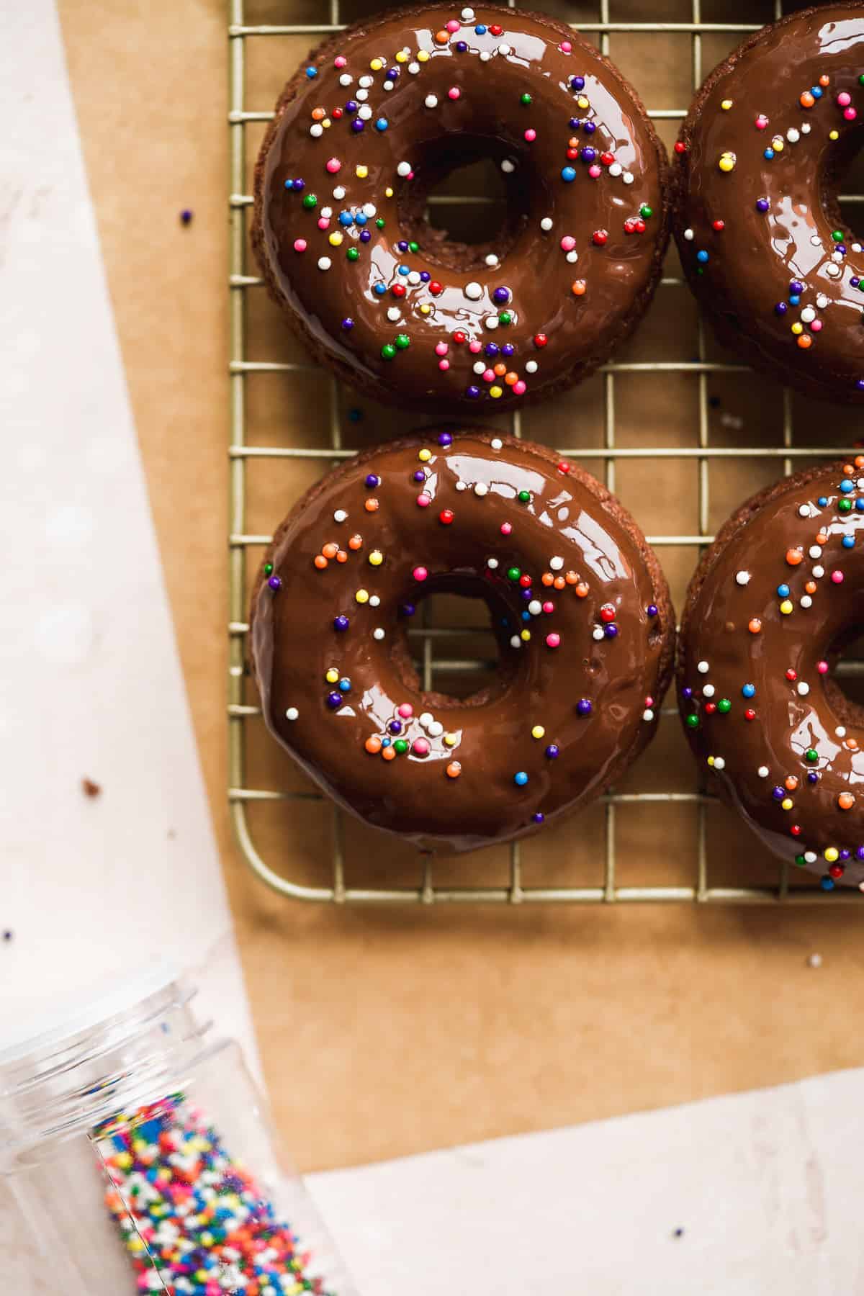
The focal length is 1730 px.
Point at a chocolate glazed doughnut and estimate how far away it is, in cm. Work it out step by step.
Pixel: (539, 621)
Opposite edges: (255, 594), (667, 683)
Span in the image = sqrt((667 - 255)^2 + (683 - 594)^2) = 422 px
Actual span ≈ 7.9 cm
Depth = focal length * actual span / span in the image = 1730 * 7.9 / 422 = 32.4 cm
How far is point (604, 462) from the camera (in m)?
0.351
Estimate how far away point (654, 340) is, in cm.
34.9
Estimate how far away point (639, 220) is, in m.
0.323
